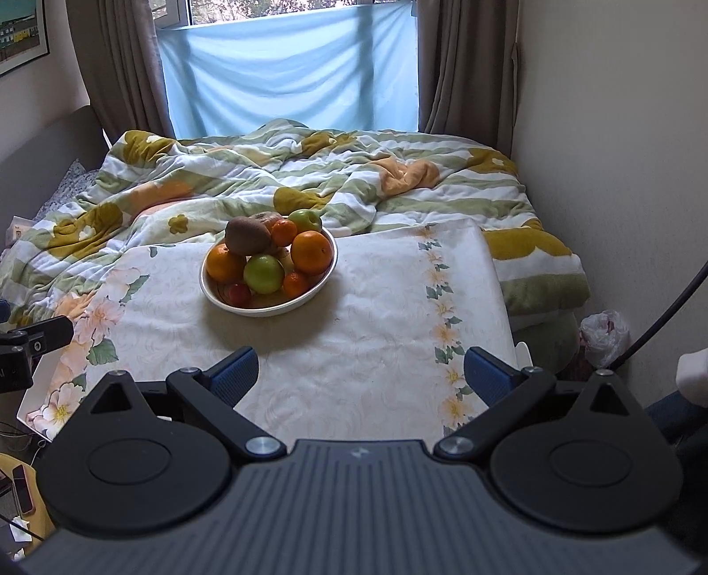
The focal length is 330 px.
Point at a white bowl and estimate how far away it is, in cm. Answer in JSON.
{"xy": [207, 284], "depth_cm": 41.5}
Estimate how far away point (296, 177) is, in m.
1.074
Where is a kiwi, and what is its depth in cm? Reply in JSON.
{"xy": [247, 236], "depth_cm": 40.5}
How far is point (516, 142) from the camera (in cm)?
123.9
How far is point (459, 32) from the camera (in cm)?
104.7
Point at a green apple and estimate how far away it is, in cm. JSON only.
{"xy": [264, 274], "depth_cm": 40.2}
